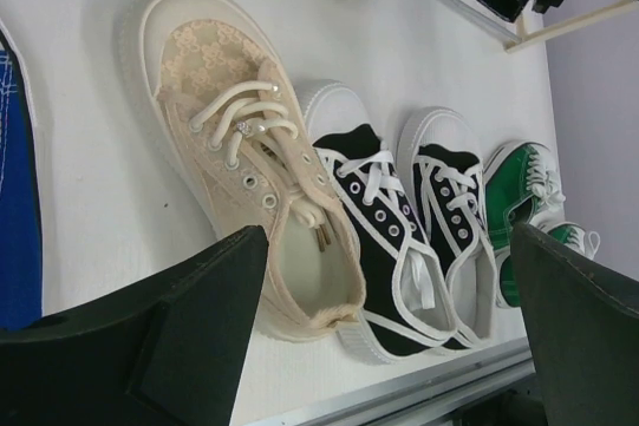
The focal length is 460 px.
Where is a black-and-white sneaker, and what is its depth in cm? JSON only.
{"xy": [408, 318], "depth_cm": 34.8}
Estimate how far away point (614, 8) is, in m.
0.601
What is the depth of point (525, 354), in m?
0.627
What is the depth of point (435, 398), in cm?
48.2
